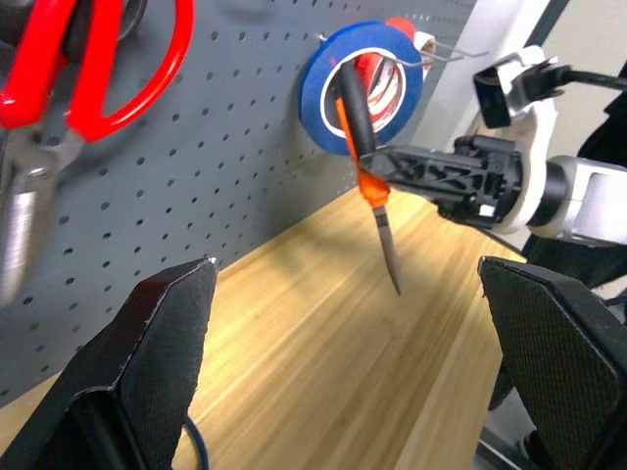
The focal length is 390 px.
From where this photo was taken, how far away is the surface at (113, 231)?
25.9 cm

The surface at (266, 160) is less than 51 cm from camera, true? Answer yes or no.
yes

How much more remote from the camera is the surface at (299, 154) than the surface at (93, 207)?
17.3 cm

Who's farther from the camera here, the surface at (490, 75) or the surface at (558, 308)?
the surface at (490, 75)

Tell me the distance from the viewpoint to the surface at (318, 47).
30.8 cm

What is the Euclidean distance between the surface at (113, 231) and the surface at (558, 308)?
26.1 cm

